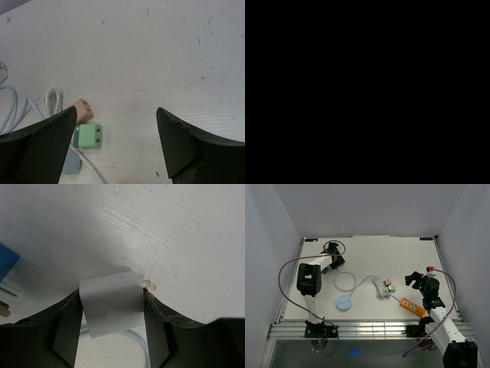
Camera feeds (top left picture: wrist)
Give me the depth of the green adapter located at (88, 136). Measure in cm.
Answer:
25.7 centimeters
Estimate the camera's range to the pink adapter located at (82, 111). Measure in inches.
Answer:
10.9 inches
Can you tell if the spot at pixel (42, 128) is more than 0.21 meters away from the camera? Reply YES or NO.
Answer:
NO
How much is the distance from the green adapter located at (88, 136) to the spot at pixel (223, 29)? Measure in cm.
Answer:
29.2 centimeters
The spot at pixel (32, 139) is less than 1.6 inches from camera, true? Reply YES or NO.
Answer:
NO
